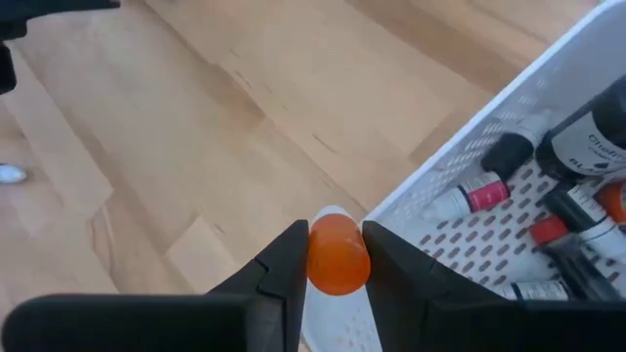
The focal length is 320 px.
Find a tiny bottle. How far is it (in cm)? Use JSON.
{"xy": [479, 194], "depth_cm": 17.6}
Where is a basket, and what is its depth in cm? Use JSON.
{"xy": [481, 243], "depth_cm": 19.0}
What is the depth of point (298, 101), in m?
0.252
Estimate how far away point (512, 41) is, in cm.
21.7
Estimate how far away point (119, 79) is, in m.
0.312
